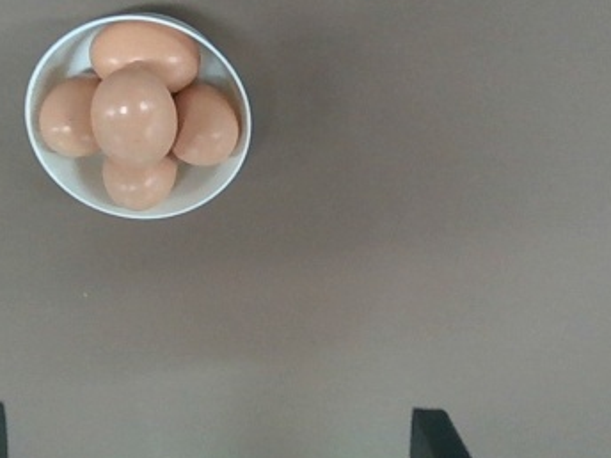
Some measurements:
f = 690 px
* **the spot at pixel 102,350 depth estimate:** 50.6 centimetres
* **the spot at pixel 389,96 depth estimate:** 41.3 centimetres
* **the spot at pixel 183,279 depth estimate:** 47.6 centimetres
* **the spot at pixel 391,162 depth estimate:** 43.9 centimetres
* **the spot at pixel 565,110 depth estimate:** 43.0 centimetres
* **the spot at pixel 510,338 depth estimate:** 53.5 centimetres
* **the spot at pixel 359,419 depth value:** 57.1 centimetres
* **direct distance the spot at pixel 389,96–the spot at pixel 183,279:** 18.8 centimetres
